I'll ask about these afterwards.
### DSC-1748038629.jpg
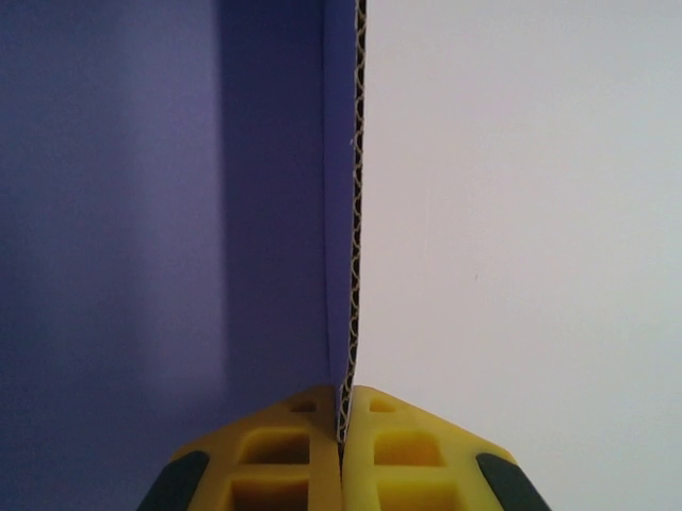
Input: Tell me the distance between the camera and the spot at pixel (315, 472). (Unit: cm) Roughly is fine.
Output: 6 cm.
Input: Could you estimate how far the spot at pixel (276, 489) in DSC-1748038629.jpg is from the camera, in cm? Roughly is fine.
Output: 6 cm.
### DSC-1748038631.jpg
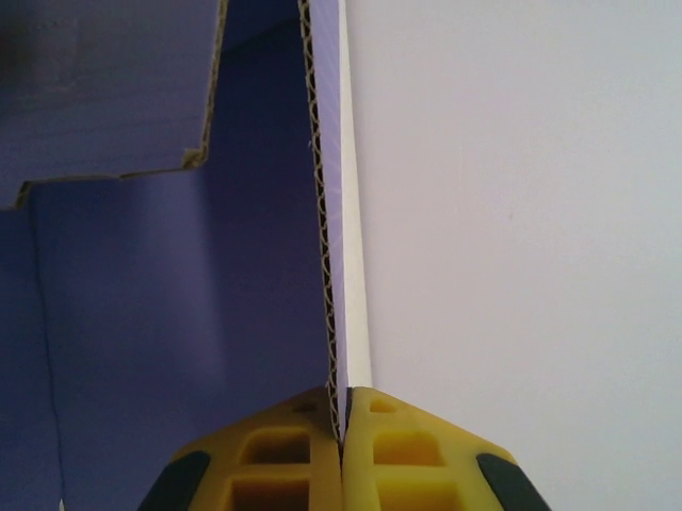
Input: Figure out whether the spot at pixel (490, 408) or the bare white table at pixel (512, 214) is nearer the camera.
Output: The bare white table at pixel (512, 214).
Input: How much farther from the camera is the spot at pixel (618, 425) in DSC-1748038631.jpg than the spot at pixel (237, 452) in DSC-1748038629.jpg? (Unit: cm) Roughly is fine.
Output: 43 cm.
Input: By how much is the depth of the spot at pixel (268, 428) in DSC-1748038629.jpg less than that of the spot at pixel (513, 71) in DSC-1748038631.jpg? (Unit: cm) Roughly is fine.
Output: 34 cm.
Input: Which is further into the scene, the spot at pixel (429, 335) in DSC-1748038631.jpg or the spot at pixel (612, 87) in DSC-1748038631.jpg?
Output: The spot at pixel (429, 335) in DSC-1748038631.jpg.
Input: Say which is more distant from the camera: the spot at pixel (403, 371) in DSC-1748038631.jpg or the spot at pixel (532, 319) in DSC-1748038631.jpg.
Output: The spot at pixel (403, 371) in DSC-1748038631.jpg.
